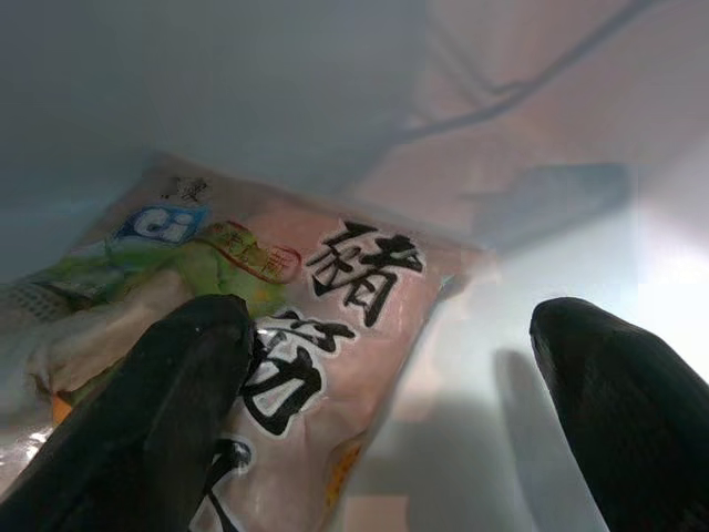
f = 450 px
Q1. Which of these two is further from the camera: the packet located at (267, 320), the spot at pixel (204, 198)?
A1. The spot at pixel (204, 198).

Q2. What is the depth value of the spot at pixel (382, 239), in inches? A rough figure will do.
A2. 5 in.

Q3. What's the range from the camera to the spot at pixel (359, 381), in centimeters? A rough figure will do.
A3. 10 cm.

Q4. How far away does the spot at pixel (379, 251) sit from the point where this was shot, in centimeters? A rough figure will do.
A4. 12 cm.

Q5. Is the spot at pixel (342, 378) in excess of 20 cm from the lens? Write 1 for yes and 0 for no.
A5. 0

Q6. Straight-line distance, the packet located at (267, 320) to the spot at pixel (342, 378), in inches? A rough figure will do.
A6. 1 in.

